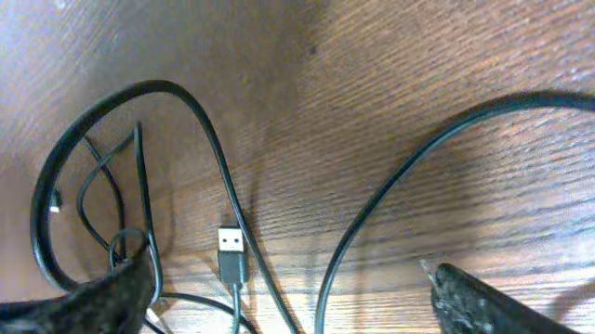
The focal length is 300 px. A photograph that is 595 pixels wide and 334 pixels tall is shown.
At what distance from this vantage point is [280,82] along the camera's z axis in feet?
0.422

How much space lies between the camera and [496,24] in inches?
3.46

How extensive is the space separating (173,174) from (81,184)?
11.5cm

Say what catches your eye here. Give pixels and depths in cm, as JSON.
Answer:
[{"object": "USB plug", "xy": [232, 250], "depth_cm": 15.5}]

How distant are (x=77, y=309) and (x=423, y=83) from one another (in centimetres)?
11.2

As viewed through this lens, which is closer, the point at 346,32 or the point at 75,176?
the point at 346,32

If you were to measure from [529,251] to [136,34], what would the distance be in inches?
8.20

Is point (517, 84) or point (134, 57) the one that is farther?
point (134, 57)

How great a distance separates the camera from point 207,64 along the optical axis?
0.483 feet

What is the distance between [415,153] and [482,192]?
0.025 metres

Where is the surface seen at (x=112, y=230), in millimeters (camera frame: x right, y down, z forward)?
(-137, 49, 224)

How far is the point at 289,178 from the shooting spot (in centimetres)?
13.5

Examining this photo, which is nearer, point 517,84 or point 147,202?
point 517,84

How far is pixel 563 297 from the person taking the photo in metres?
0.092

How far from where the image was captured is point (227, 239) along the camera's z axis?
0.156 meters

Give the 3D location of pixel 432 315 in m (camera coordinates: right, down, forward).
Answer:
(0.052, 0.057, 0.113)

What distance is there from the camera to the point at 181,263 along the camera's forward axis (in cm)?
18.8

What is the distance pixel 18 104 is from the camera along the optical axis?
27.0cm
